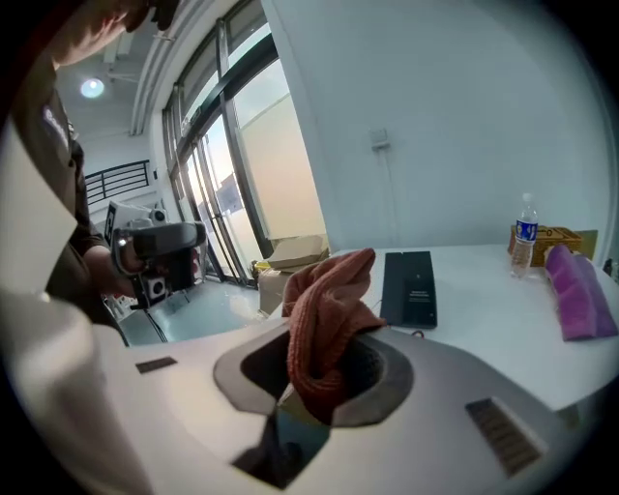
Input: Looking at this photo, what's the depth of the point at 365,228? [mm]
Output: 726 mm
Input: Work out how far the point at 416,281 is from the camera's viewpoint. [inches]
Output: 11.3 in
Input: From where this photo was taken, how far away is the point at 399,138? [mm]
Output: 497 mm
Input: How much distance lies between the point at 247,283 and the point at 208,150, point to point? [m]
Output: 1.978 m
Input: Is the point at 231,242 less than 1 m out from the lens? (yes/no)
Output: No
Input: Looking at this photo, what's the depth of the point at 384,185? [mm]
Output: 609 mm
